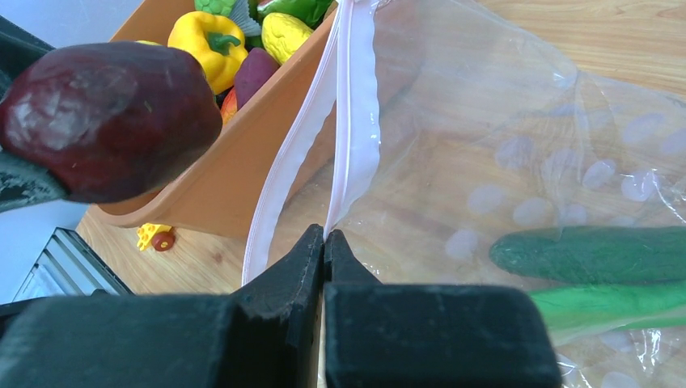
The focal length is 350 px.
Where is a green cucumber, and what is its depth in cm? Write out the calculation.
Location: (589, 255)
Edge pixels: (587, 225), (587, 284)
Span in the image = 284 - 225 = 59 px
Actual span ~ 4.9 cm
Distance from the camera = focal length * actual span / span in the image = 350 * 4.9 / 59 = 29.1 cm
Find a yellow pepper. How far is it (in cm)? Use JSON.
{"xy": [205, 34], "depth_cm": 34.2}
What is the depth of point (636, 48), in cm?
31.9
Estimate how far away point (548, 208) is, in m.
0.310
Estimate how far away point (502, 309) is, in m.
0.033
